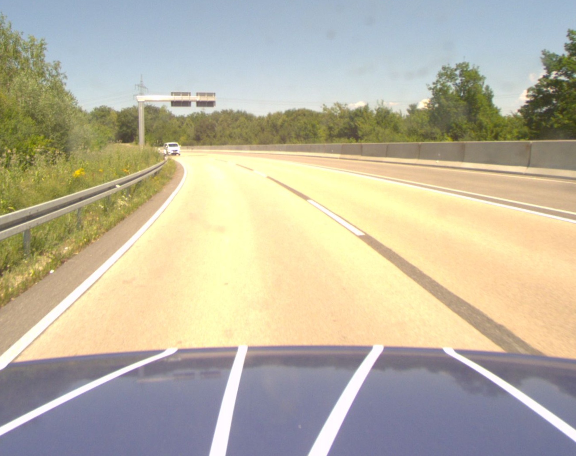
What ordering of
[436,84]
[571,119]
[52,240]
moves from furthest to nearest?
1. [436,84]
2. [571,119]
3. [52,240]

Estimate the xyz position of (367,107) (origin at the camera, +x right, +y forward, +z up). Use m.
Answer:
(9.15, 46.54, 14.21)

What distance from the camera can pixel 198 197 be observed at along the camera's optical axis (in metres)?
12.5

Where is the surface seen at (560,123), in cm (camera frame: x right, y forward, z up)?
(1553, 2427, 621)

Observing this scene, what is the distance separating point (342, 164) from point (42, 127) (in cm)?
1810

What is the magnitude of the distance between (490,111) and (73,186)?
3193cm

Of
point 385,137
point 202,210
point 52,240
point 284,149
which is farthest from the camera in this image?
point 284,149

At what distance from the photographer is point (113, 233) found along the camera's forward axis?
25.9 feet

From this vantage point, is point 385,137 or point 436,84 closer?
point 436,84

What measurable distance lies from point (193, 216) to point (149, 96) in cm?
4426

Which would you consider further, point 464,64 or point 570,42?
point 464,64

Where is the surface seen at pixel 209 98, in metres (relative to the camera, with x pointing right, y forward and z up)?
(-10.62, 50.37, 17.10)

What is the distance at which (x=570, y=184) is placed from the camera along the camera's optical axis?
1261 centimetres

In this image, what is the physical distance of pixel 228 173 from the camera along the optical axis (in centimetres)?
2150

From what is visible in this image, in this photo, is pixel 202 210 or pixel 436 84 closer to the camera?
pixel 202 210

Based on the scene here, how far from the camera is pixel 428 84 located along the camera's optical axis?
3330cm

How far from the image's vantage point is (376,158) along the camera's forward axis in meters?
25.6

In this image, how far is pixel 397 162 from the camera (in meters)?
22.9

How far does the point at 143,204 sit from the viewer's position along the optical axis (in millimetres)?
11245

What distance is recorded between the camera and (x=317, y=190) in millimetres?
13081

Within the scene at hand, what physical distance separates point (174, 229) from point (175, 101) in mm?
46748

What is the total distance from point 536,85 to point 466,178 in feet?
53.6

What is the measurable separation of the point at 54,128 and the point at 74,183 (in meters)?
12.5
